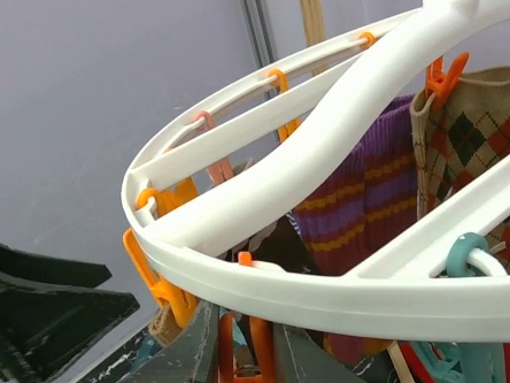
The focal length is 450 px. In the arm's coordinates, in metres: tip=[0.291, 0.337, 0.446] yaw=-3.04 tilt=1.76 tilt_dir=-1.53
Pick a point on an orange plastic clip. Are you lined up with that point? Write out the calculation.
Orange plastic clip: at (440, 83)
Spot straight below the gripper: (249, 316)
Gap right in the picture ≈ 0.138 m
Gap up in the picture ≈ 0.239 m
Picture right, in the arm's axes = (cos(yaw), sin(yaw)) = (cos(-3.04), sin(-3.04)) = (-0.995, -0.101)
Picture up, in the arm's axes = (-sin(yaw), cos(yaw)) = (0.101, -0.995)
Move = gap right × picture right + gap up × picture up = 0.138 × (-0.995, -0.101) + 0.239 × (0.101, -0.995) = (-0.113, -0.252) m
New position = tip + move = (0.291, 0.337) + (-0.113, -0.252) = (0.178, 0.085) m
Length of the move = √((-0.113)² + (-0.252)²) = 0.276 m
Lined up (within 0.02 m)? 0.276 ≥ 0.02, so no
